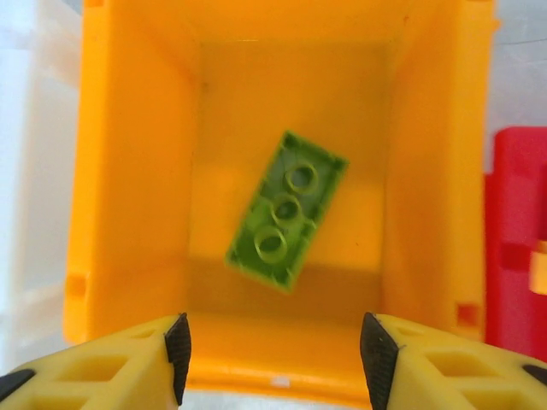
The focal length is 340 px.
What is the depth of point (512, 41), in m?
0.161
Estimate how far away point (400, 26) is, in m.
0.143
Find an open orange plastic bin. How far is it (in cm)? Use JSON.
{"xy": [129, 171], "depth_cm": 11.8}
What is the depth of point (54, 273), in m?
0.185
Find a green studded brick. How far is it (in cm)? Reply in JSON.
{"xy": [286, 209], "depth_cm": 14.8}
